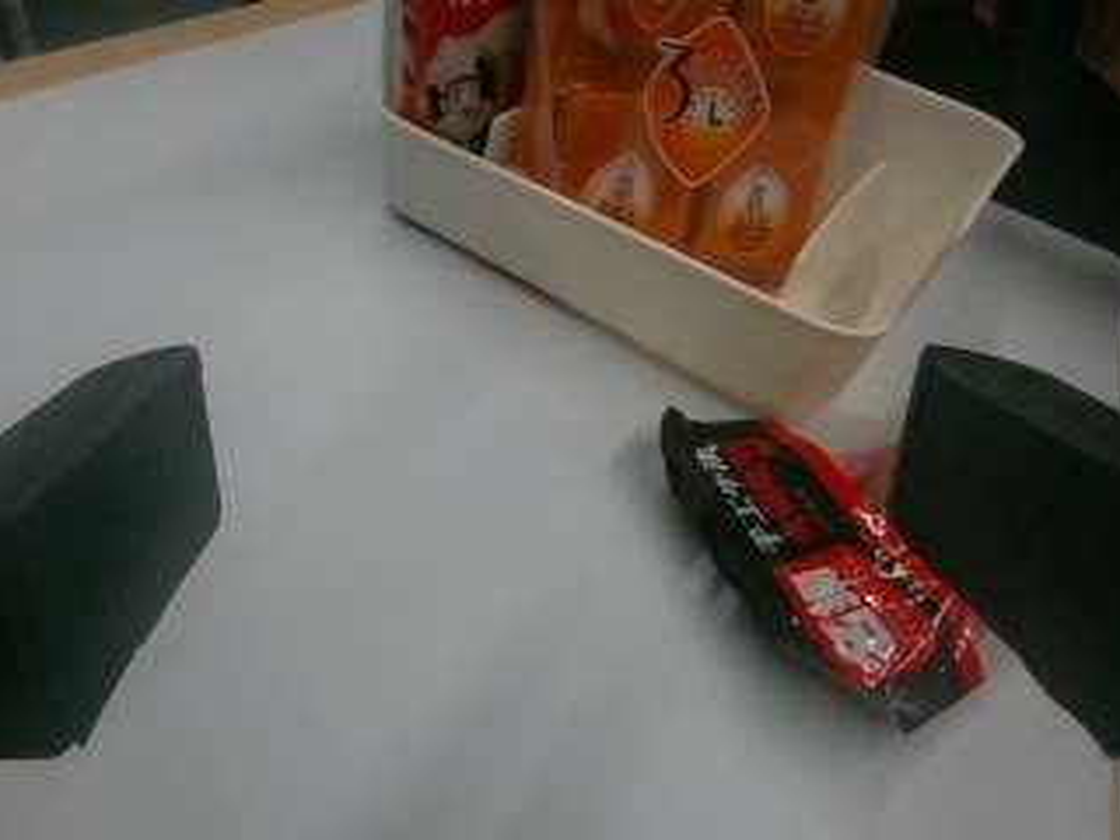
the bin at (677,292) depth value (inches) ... 10.8
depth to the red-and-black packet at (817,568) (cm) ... 23.3
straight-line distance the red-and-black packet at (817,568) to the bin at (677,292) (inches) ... 4.2
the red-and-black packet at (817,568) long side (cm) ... 11.9
